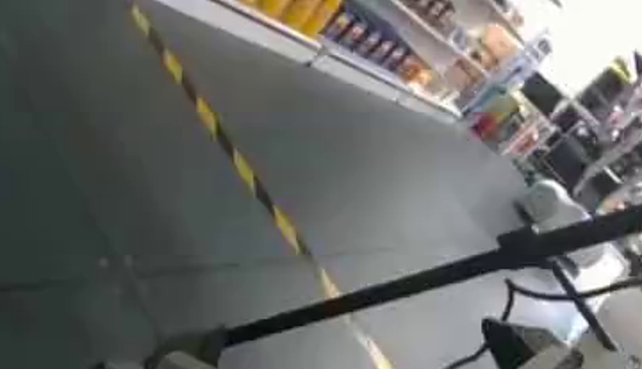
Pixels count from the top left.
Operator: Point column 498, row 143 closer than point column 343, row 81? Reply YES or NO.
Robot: NO
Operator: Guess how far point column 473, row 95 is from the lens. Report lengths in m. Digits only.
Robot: 4.21
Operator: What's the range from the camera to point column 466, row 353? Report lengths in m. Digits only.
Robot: 1.55
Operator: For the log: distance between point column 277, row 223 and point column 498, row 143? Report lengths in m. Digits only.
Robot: 4.09
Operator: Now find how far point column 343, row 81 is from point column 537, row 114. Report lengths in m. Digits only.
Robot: 2.77
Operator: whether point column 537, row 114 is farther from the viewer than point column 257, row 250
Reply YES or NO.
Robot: YES
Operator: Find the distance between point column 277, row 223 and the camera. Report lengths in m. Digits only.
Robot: 1.34
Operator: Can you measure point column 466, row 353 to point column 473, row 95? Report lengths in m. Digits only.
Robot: 2.96
